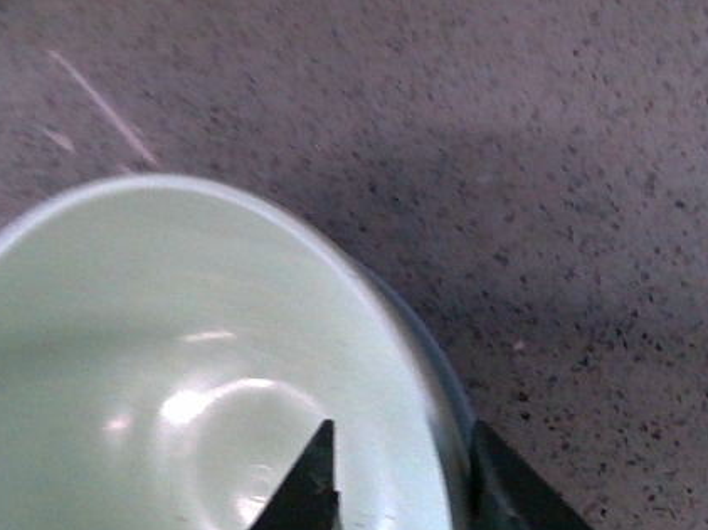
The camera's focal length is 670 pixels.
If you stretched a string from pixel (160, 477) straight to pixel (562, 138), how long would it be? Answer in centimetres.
13.8 centimetres
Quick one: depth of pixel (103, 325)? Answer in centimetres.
14.9 centimetres
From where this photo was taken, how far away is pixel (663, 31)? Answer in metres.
0.186 metres
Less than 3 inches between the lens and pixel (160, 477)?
No
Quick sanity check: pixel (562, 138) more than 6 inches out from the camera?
Yes
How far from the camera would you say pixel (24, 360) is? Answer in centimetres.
13.9 centimetres
